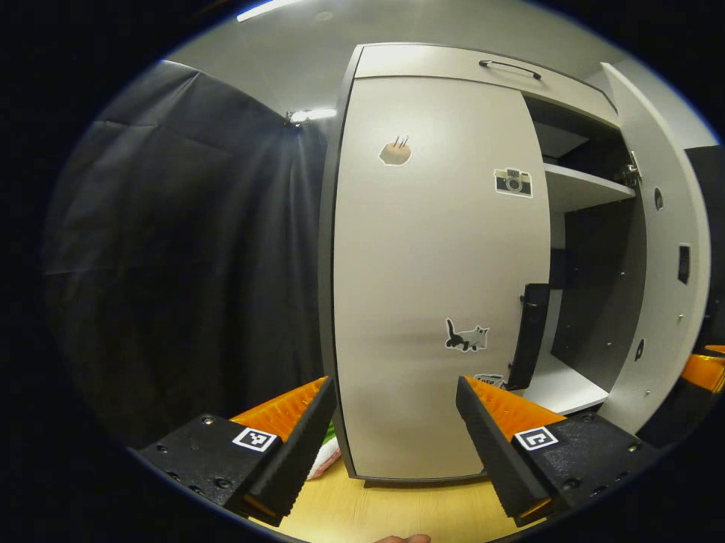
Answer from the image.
Operator: If I'm looking through this camera, how far away is the point at (285, 424)? (in centimeters)
Robot: 8.4 cm
Operator: Find the distance between the shelf at (581, 187) and the camera. (in centimeters)
Robot: 25.3 cm
Operator: the point at (507, 131) vs the point at (210, 244), which is further away
Robot: the point at (210, 244)
Operator: Camera-to-point at (590, 305) range? (in centimeters)
Robot: 33.6 cm
Operator: Can you tell how far the point at (429, 338) is from the camera? (in centimeters)
Robot: 24.7 cm
